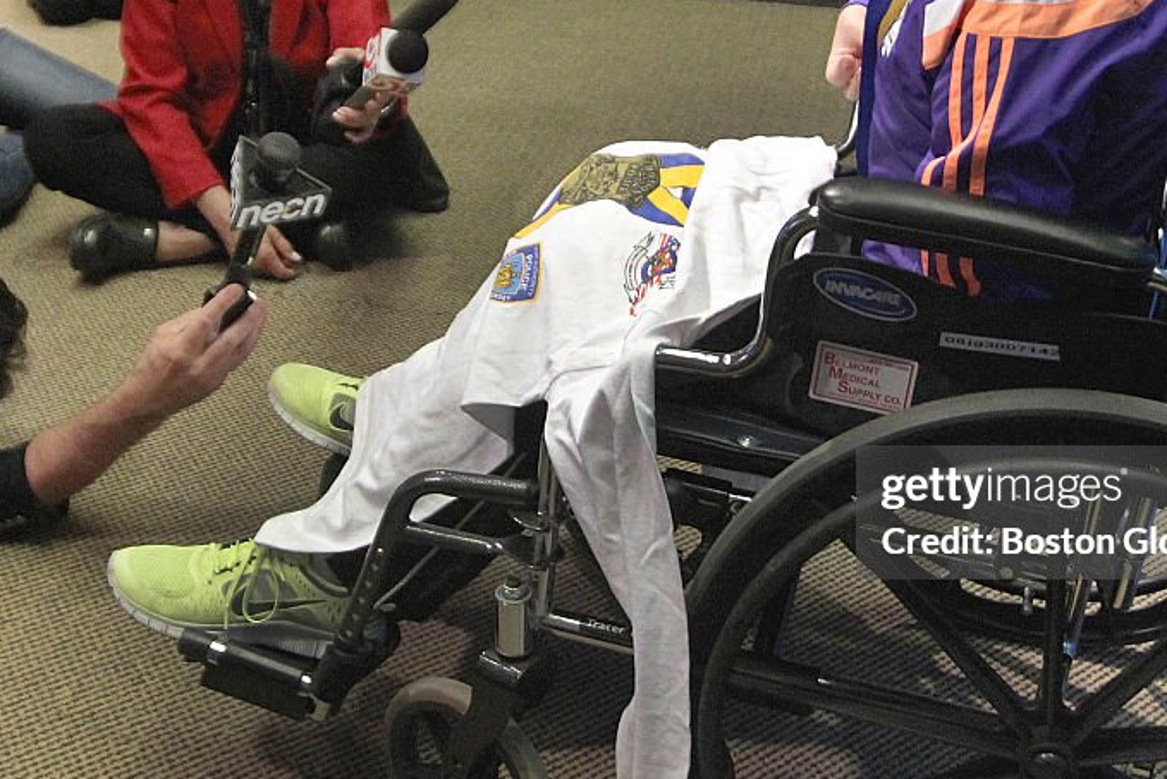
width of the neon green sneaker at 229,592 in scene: 9 cm
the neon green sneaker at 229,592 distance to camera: 249 cm
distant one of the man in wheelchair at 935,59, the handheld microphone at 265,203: The handheld microphone
